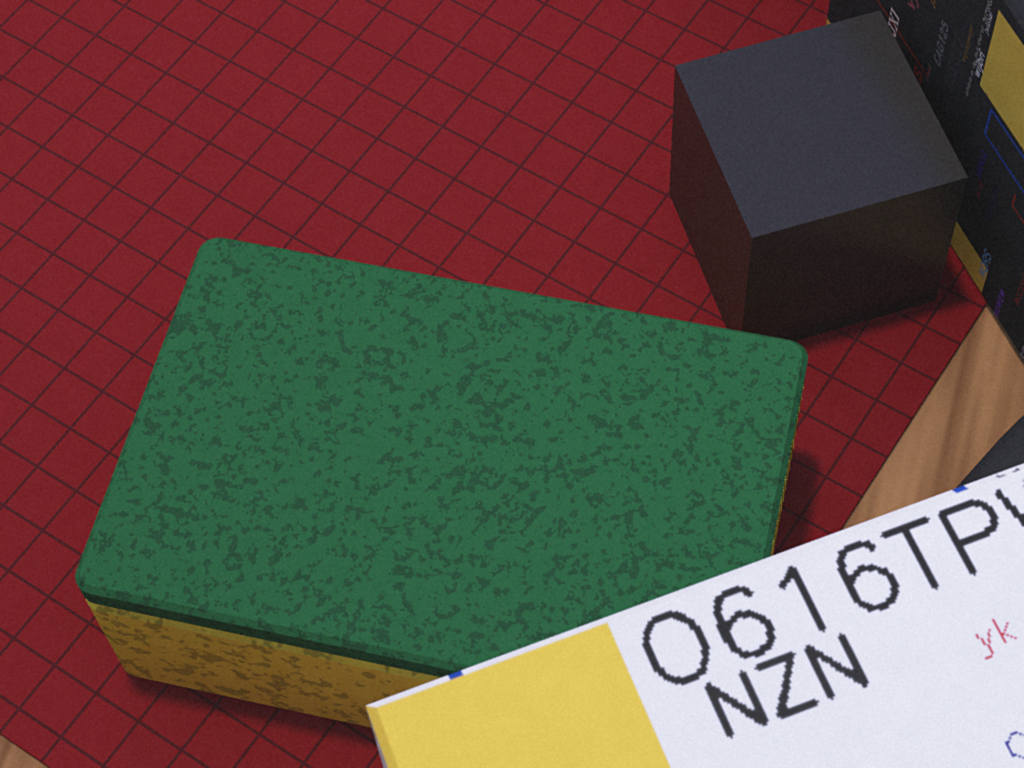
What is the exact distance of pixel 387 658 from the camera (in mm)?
310

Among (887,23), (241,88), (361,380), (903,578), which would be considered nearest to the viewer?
(903,578)

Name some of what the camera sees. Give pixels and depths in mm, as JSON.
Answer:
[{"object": "block", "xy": [813, 179], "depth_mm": 348}]

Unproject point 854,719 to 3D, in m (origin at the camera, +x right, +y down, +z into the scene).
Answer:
(0.029, 0.028, 0.167)

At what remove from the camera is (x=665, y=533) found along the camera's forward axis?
12.47 inches

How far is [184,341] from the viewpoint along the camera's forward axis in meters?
0.339

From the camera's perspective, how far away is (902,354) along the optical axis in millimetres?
375

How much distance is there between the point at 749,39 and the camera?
41.5 cm

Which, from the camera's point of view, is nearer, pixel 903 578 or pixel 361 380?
pixel 903 578

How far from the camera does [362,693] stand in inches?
12.86

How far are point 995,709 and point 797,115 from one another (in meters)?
0.202

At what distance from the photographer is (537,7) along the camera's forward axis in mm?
422

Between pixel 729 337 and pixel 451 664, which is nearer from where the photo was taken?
pixel 451 664

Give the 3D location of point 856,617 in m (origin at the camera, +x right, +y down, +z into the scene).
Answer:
(0.030, 0.020, 0.172)

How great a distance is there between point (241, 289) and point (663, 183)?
9.7 cm

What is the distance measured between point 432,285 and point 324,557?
0.054 metres

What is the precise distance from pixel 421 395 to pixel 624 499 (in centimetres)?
3.9

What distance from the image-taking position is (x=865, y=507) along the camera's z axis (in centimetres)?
36.1
